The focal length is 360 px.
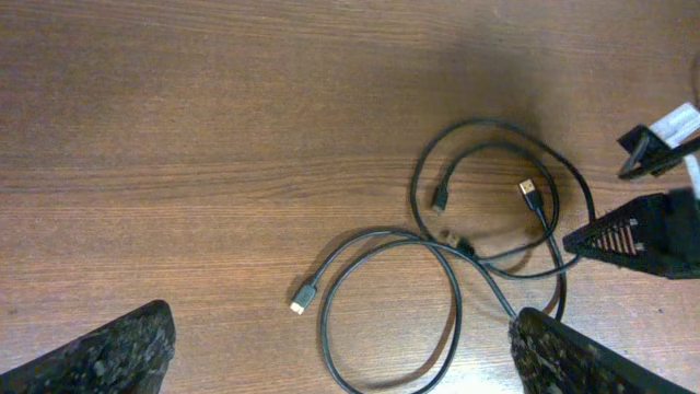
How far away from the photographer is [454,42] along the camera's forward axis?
0.41 metres

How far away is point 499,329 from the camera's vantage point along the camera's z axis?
351mm

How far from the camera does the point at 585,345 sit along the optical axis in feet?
0.24

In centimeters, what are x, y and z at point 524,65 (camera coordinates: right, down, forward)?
(20.7, -15.8, 42.1)

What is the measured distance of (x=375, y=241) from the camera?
0.35 meters

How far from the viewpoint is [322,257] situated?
333 mm

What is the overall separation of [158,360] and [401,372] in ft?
0.93

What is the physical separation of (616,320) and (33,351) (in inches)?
21.43

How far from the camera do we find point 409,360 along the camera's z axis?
1.081ft

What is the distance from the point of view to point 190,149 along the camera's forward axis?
330 millimetres

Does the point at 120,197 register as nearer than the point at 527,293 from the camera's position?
Yes

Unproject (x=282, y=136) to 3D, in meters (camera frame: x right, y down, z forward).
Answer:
(-0.067, -0.060, 0.349)

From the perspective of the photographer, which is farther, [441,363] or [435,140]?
[435,140]

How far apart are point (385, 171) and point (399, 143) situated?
0.03 meters

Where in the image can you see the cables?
(463, 246)

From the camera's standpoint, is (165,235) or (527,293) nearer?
(165,235)

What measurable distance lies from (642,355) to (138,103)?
57.3cm

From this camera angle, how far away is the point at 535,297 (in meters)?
0.36
